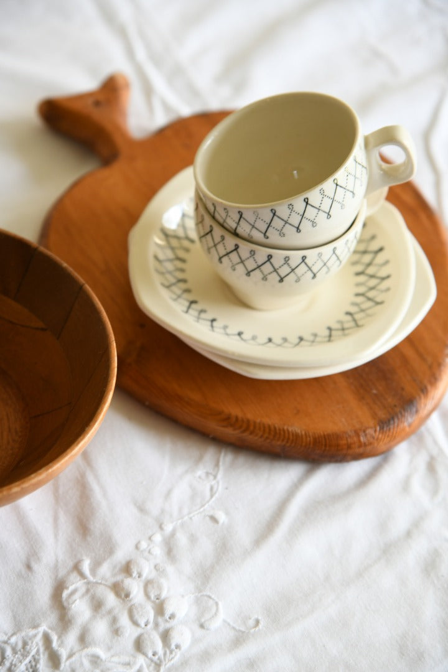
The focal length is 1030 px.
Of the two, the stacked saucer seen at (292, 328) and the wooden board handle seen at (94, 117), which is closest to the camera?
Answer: The stacked saucer.
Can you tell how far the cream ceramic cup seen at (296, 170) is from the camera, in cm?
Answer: 52.9 centimetres.
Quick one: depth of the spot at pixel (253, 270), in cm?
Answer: 48.8 centimetres.
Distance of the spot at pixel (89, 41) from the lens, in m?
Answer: 0.727 metres.
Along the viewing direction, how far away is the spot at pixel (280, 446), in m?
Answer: 0.492 metres.
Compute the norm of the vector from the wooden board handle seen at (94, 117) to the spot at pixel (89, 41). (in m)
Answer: 0.118 metres.
